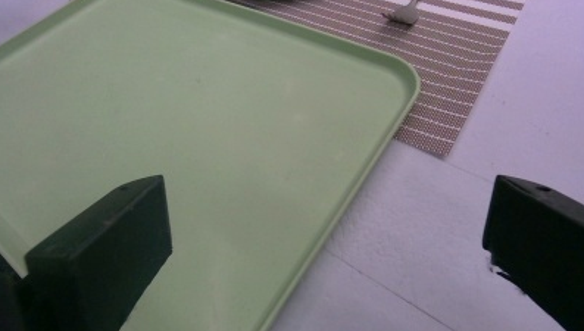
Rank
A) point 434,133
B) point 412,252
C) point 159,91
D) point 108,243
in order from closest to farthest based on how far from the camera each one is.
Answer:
point 108,243 < point 412,252 < point 434,133 < point 159,91

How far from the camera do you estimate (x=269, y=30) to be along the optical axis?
296 millimetres

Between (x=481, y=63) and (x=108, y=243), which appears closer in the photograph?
(x=108, y=243)

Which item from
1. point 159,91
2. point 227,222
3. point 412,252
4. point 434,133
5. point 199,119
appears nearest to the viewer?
point 412,252

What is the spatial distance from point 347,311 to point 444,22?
258 mm

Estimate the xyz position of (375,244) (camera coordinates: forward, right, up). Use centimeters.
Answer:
(18.2, 4.8, -4.6)

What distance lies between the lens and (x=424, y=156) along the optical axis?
0.21 m

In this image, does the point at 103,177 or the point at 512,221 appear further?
the point at 103,177

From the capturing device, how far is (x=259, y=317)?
167 mm

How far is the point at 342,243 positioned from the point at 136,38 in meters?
0.28

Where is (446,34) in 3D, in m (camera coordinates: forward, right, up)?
(0.274, 0.134, 0.113)

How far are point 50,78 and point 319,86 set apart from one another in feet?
0.83

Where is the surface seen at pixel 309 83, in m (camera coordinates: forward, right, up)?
(0.255, 0.014, 0.066)

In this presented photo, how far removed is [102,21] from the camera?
34.4 centimetres

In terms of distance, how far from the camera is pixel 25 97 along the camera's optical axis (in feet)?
0.94

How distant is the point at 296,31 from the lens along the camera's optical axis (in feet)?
0.93

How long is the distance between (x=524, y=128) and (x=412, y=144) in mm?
77

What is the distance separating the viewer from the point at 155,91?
0.27m

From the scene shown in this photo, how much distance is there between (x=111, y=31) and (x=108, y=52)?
0.03 m

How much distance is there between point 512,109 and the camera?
0.733ft

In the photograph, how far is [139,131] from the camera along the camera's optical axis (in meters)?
0.25

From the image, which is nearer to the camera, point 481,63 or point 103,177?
point 103,177

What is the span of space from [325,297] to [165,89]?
21.2 centimetres
